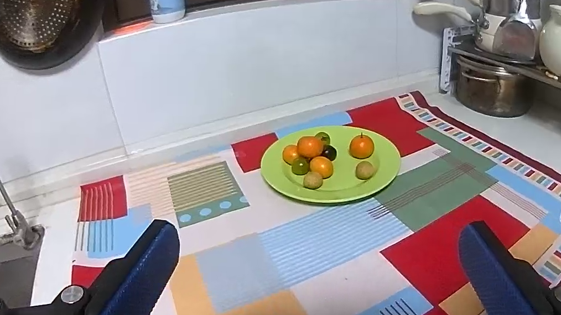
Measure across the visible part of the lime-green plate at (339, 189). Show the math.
Physical size ≈ 21.9 cm
Edges: (260, 164), (399, 164)
Size in pixels = 399 − 260 = 139 px
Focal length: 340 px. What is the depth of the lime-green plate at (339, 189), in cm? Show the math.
Depth = focal length × physical size ÷ size in pixels = 340 × 21.9 ÷ 139 = 53.6 cm
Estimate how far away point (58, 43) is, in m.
0.383
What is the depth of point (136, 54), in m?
0.483
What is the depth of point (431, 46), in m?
0.779
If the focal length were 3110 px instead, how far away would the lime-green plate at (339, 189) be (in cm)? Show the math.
Depth = focal length × physical size ÷ size in pixels = 3110 × 21.9 ÷ 139 = 490.0 cm
